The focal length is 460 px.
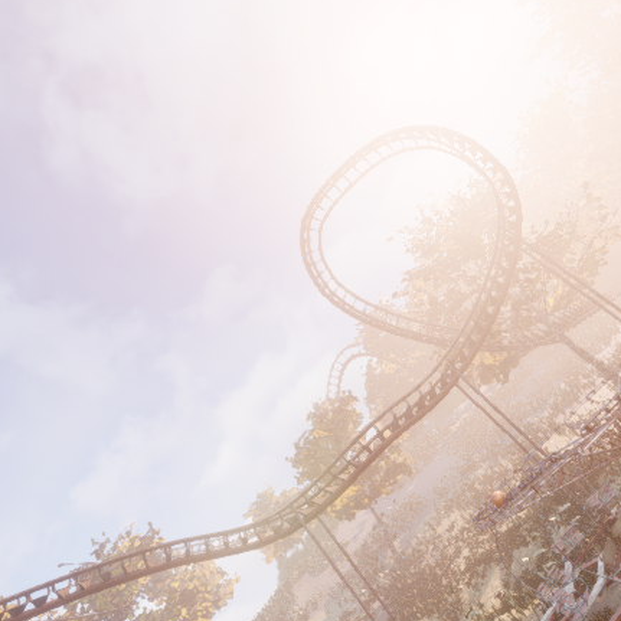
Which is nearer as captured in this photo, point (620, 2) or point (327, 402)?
point (327, 402)

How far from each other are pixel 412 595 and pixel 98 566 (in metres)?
22.2

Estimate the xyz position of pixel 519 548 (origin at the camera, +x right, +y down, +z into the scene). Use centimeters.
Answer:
(1116, 1261, 2384)

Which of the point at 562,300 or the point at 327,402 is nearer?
the point at 562,300

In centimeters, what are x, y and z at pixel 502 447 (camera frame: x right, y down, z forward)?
(2035, 1441, 4753)

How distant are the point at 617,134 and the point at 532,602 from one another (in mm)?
56295

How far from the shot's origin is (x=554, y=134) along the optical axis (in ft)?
192

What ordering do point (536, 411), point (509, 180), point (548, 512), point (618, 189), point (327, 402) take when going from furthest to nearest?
point (618, 189) > point (536, 411) > point (327, 402) > point (509, 180) > point (548, 512)

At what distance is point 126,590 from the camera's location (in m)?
43.0

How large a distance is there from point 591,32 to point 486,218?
44902 mm

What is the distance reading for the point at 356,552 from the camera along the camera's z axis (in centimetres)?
5199

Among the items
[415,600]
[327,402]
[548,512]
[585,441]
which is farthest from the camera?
[327,402]

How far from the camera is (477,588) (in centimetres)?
2568

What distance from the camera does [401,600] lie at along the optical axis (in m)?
32.8

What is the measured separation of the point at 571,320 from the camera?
35.3 meters

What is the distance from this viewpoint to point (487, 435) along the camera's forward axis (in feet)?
173

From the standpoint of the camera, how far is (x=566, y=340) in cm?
3329

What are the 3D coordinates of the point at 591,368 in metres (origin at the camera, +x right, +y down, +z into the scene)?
(27.54, 5.60, 43.59)

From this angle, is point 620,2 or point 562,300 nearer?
point 562,300

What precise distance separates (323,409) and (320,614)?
2252cm

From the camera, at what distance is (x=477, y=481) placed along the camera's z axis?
4313 centimetres

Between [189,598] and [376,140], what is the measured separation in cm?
4504

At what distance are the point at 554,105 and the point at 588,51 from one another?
13616 millimetres
